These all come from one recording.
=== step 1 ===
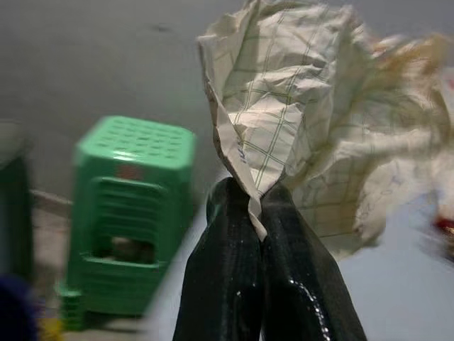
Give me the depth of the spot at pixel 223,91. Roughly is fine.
0.11 m
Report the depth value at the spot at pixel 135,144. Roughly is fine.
0.77 m
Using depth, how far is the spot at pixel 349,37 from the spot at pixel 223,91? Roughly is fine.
0.07 m
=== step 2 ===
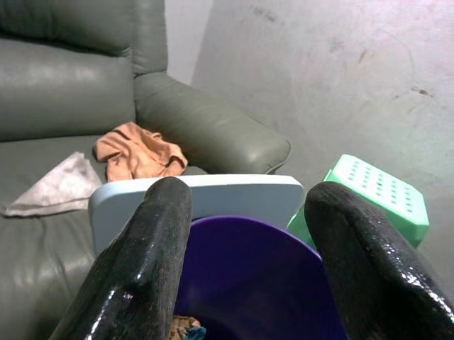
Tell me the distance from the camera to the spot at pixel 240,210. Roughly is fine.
0.48 m
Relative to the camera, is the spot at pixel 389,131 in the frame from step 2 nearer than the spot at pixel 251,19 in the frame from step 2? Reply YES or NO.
YES
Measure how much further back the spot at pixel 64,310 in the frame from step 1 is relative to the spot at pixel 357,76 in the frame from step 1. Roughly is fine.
0.71 m
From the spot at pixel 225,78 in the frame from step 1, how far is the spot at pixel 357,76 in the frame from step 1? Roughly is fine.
0.07 m
